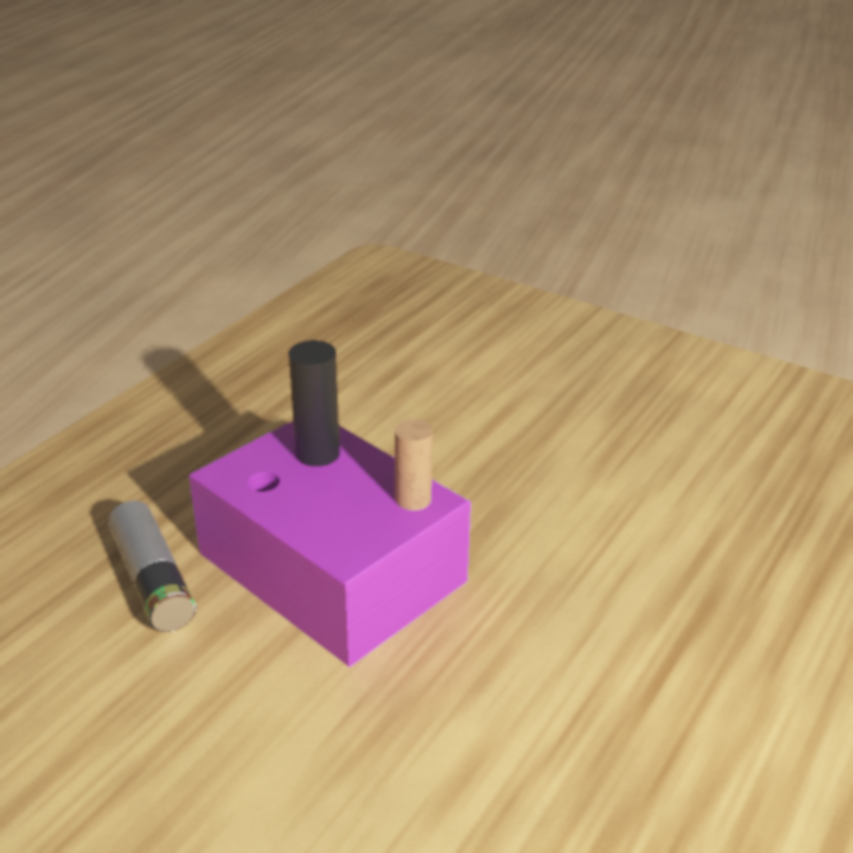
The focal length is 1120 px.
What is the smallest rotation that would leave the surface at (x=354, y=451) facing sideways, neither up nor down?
90°
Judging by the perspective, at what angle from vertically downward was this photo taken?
55°
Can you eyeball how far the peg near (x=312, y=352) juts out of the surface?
0.038 m
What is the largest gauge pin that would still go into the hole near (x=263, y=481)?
0.010 m
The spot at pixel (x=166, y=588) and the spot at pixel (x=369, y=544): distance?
0.063 m
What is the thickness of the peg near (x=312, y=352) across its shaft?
0.014 m
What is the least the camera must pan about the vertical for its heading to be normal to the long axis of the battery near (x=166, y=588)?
63°
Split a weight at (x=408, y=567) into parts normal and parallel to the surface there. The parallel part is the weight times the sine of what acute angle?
90°
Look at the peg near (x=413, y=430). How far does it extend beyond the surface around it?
0.025 m
